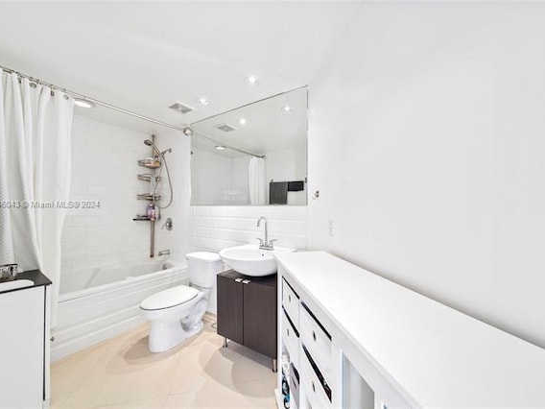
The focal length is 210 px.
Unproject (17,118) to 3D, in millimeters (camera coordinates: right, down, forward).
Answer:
(-1774, -602, 1543)

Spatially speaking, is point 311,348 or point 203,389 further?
point 203,389

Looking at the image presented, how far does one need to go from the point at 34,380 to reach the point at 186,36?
2.26 m

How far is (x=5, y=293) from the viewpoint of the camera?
123 centimetres

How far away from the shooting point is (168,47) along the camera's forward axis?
1.41 metres

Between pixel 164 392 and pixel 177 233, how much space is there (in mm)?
1778

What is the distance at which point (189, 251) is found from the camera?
8.98 ft

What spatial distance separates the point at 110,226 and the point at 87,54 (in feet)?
6.54

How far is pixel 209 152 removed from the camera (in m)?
2.65

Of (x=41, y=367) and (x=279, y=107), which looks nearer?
(x=41, y=367)

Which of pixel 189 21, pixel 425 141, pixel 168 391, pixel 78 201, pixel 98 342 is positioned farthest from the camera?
pixel 78 201

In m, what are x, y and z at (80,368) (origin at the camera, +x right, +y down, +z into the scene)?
(-1.47, 1.26, 1.67)

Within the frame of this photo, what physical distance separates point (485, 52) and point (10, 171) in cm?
262

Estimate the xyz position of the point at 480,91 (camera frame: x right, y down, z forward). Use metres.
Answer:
(0.60, -0.33, 0.57)

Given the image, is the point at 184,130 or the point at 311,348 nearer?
the point at 311,348

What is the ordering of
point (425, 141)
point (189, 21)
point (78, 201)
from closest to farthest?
point (425, 141)
point (189, 21)
point (78, 201)

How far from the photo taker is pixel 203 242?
2.60 m

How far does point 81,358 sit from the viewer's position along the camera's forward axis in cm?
178

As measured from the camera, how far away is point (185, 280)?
2.66 m

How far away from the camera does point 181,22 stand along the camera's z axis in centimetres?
123

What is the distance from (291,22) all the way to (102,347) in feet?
9.56

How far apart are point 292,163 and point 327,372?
1.56m

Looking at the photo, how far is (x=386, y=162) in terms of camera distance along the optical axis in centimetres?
92
